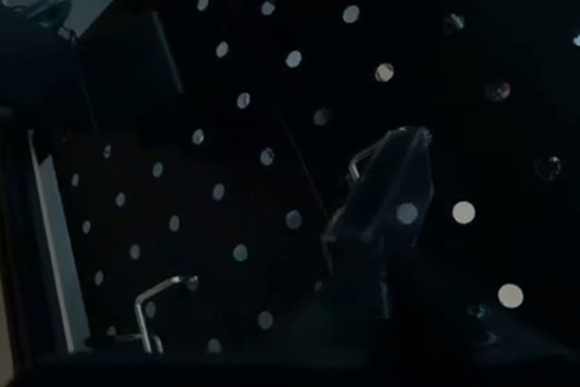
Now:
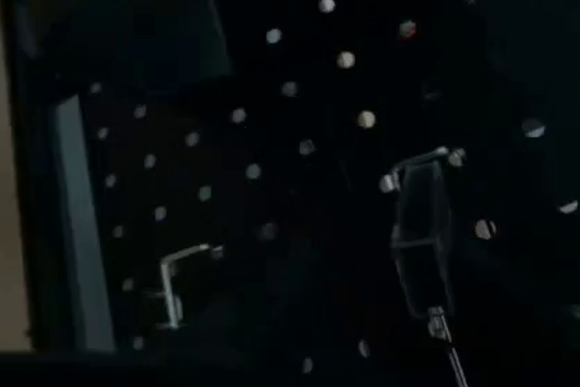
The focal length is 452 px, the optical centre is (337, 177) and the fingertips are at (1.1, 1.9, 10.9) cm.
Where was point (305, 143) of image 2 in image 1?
[266, 153]
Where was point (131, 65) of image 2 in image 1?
[78, 102]
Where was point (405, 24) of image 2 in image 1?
[348, 9]
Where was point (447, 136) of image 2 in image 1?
[408, 118]
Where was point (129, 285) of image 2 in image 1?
[112, 331]
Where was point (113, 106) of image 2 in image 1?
[81, 151]
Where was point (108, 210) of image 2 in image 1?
[87, 258]
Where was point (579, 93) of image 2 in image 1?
[545, 40]
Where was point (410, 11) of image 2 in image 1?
out of view
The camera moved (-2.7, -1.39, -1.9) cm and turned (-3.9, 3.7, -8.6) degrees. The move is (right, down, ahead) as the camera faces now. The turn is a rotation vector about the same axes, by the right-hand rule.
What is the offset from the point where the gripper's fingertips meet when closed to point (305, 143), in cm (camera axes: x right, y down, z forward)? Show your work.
Same point in image 1: (266, 153)
Lens distortion: small
Without the rotation = (266, 153) rotated by (3.9, -3.7, 8.6) degrees = (242, 109)
Shift in x = 242 − 305 = -63 px
Pixels from centre = 242 − 337 = -95 px
Depth = (focal length × move right − pixels from centre × move ahead) ÷ shift = (452 × (-2.7) − (-95) × (-1.9)) ÷ (-63) = (-1220.4 − 180.5) ÷ (-63) = -1400.9 ÷ (-63) = 22.2 cm
Right of the camera = (x − centre x) × depth ÷ focal length = (305 − 337) × 22.2 ÷ 452 = -1.6 cm
Down from the camera = (y − centre y) × depth ÷ focal length = (143 − 177) × 22.2 ÷ 452 = -1.7 cm
Offset = (right, down, depth) − fingertips = (-1.6, -1.7, 22.2) − (1.1, 1.9, 10.9) = (-2.7, -3.6, 11.3) cm
Between the fingers? no
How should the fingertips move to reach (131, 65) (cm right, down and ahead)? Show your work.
Same point in image 1: (78, 102)
Lens distortion: small
Without the rotation = (78, 102) rotated by (3.9, -3.7, 8.6) degrees = (50, 24)
Shift in x = 50 − 131 = -81 px
Pixels from centre = 50 − 337 = -287 px
Depth = (focal length × move right − pixels from centre × move ahead) ÷ shift = (452 × (-2.7) − (-287) × (-1.9)) ÷ (-81) = (-1220.4 − 545.3) ÷ (-81) = -1765.7 ÷ (-81) = 21.8 cm
Right of the camera = (x − centre x) × depth ÷ focal length = (131 − 337) × 21.8 ÷ 452 = -9.9 cm
Down from the camera = (y − centre y) × depth ÷ focal length = (65 − 177) × 21.8 ÷ 452 = -5.4 cm
Offset = (right, down, depth) − fingertips = (-9.9, -5.4, 21.8) − (1.1, 1.9, 10.9) = (-11.0, -7.3, 10.9) cm
Between the fingers? no
